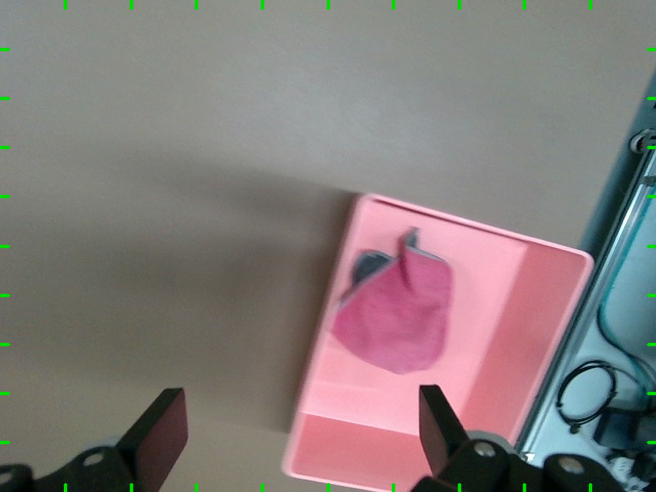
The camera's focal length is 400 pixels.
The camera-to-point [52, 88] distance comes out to 421 millimetres.
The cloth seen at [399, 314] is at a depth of 465 millimetres.
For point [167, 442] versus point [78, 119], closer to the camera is point [167, 442].
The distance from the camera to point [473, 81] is 446 millimetres.
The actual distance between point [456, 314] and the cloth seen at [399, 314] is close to 94 millimetres.
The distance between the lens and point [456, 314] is 510 millimetres.
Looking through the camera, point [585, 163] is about 476 millimetres away.
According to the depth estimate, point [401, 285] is 475 millimetres from the camera.
